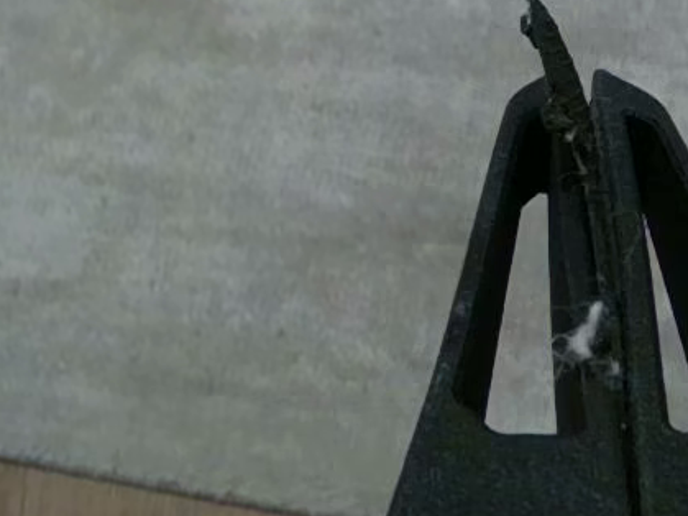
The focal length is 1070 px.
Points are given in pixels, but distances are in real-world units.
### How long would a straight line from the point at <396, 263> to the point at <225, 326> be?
125 mm

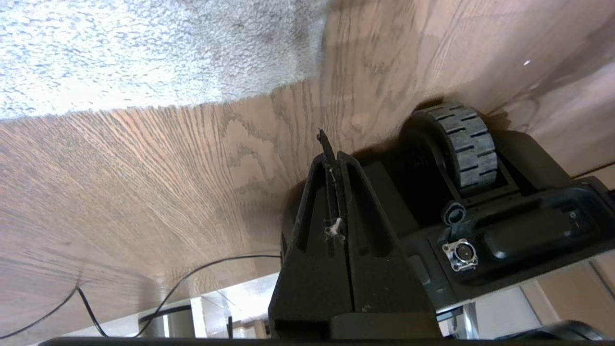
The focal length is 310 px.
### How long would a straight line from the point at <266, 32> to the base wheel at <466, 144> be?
259 mm

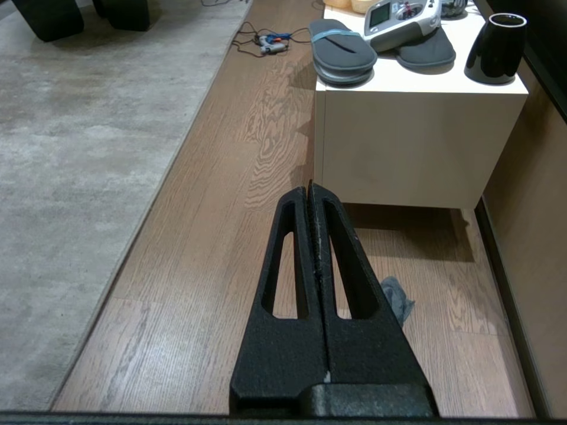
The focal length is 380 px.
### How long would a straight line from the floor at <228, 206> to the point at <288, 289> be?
314 mm

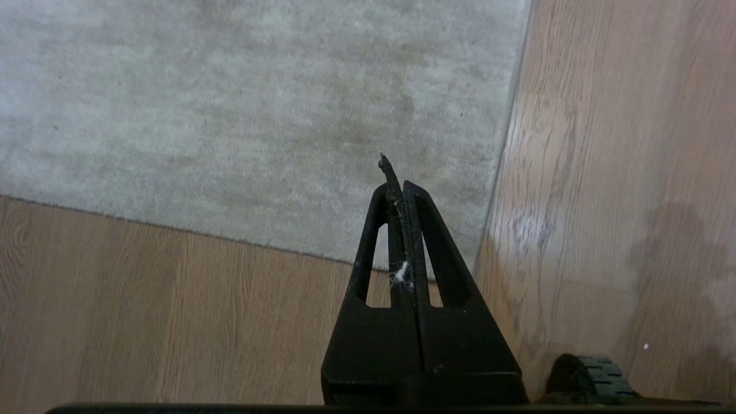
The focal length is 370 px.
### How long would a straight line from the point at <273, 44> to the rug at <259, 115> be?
122 mm

